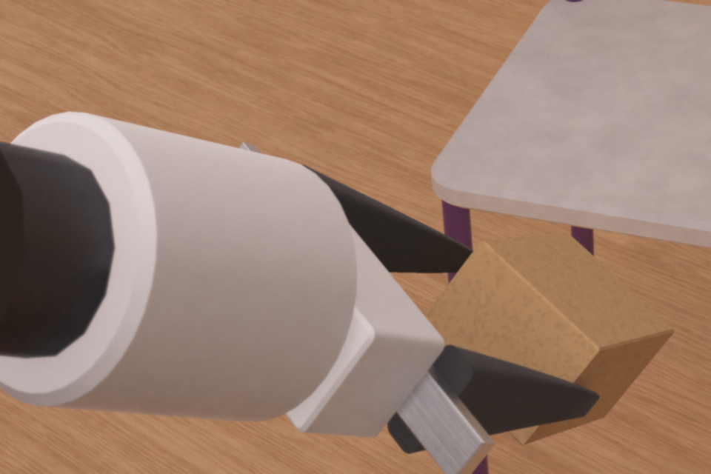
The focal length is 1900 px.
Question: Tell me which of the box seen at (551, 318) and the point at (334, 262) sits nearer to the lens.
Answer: point at (334, 262)

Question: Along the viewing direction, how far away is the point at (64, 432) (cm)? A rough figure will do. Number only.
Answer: 234

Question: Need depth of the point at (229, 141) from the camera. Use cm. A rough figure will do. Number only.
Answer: 286

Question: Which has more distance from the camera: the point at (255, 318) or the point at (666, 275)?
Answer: point at (666, 275)

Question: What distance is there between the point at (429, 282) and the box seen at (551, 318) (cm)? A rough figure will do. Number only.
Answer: 192

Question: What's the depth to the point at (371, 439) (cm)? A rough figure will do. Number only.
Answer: 227

